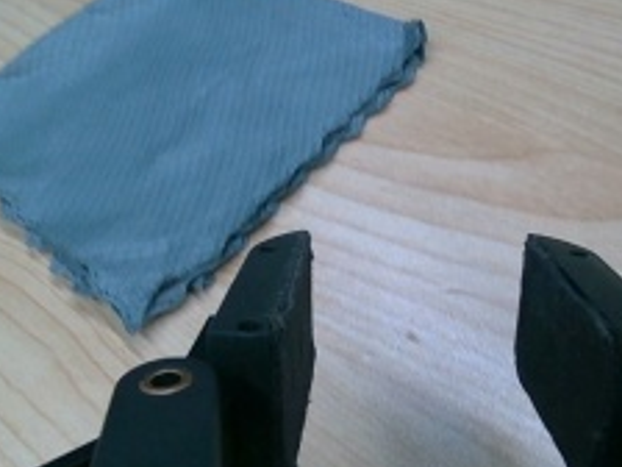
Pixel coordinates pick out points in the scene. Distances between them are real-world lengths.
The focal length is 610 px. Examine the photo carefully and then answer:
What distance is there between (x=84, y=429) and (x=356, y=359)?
6.3 centimetres

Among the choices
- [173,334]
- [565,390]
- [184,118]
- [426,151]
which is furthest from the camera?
[184,118]

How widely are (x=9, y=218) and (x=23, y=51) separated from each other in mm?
92

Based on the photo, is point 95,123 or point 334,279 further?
point 95,123

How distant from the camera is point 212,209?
17.2 cm

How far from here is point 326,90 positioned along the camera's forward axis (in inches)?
7.64

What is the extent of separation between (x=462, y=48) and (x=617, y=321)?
149mm

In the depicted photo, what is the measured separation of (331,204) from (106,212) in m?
0.064

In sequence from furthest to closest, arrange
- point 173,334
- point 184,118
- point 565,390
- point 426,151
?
1. point 184,118
2. point 426,151
3. point 173,334
4. point 565,390

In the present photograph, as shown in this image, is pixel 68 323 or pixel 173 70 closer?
pixel 68 323

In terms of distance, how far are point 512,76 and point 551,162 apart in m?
0.038

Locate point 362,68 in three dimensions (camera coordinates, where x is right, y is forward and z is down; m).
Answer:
(0.017, 0.196, -0.053)

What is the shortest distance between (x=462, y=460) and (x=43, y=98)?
0.181 metres

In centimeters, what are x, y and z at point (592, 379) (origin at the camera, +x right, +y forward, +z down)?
(3.5, 7.1, 1.8)

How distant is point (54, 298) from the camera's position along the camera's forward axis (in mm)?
164

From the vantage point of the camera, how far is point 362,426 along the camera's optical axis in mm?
126

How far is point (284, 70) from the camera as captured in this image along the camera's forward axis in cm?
20.6

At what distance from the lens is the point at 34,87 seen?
219 mm

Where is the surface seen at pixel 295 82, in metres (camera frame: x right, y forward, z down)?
(-0.004, 0.201, -0.049)

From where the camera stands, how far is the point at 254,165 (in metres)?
0.181

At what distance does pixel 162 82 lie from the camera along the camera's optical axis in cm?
21.4

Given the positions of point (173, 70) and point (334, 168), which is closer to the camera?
point (334, 168)

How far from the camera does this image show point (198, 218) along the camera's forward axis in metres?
0.171
